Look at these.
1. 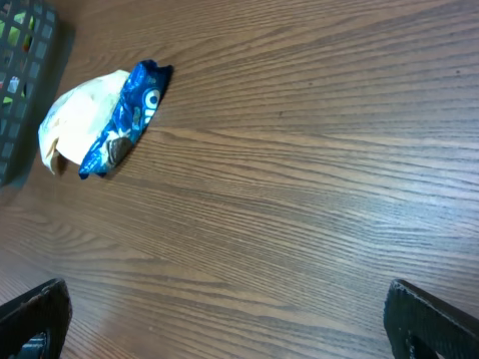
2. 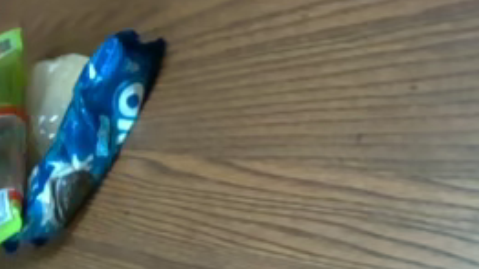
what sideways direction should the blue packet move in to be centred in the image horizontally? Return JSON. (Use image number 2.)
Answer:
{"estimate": "right"}
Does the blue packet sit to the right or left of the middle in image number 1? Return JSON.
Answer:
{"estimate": "left"}
